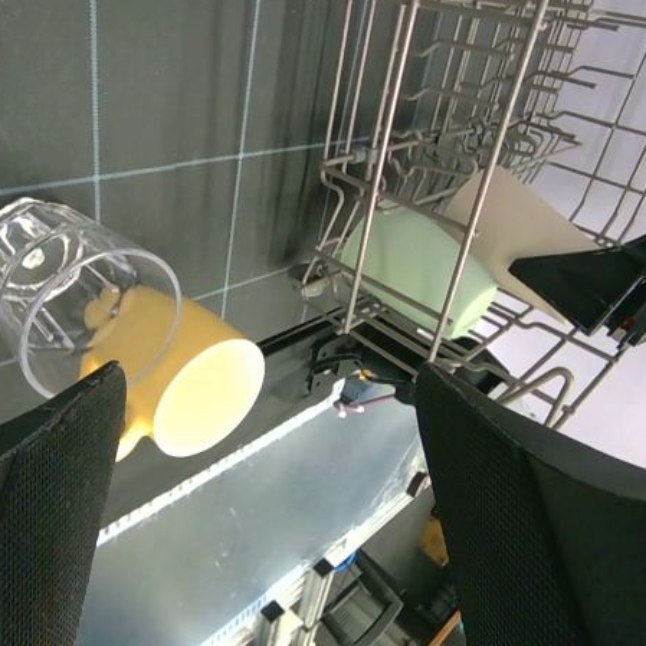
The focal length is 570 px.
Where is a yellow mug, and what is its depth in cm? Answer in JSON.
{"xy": [202, 387], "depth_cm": 32.0}
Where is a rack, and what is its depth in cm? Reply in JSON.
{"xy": [471, 71], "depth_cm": 55.0}
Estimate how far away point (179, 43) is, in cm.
32.1
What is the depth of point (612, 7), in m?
0.610
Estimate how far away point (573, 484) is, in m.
0.072
